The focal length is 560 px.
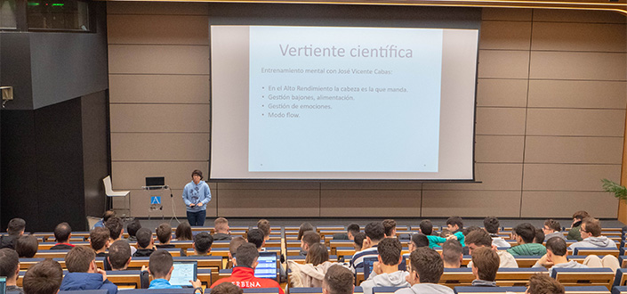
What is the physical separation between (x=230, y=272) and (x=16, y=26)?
4.80 meters

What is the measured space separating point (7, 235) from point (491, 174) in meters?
8.26

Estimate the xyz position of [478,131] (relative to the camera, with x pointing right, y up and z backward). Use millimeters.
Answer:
(3122, 295, -10625)

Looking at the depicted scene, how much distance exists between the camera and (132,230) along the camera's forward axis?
20.0 ft

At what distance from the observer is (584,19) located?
10.5 meters

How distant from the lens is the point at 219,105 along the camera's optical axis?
10.1m

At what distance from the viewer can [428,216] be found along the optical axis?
1082 centimetres

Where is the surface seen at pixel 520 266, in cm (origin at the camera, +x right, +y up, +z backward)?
(191, -110, -516)

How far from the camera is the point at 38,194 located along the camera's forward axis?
9.30 meters

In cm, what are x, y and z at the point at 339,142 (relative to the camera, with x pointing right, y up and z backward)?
(47, 7, -1026)

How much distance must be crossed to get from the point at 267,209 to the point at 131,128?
9.68 ft

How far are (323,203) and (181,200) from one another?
2673 mm

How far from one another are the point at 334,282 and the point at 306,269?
1.29 m

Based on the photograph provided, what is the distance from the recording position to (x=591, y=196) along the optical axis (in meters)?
11.0

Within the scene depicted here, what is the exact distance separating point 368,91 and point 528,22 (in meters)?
3.27

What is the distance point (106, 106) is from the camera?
33.8 ft

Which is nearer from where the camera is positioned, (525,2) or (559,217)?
(525,2)

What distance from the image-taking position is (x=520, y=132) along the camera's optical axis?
420 inches

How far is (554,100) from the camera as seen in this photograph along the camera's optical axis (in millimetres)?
10617
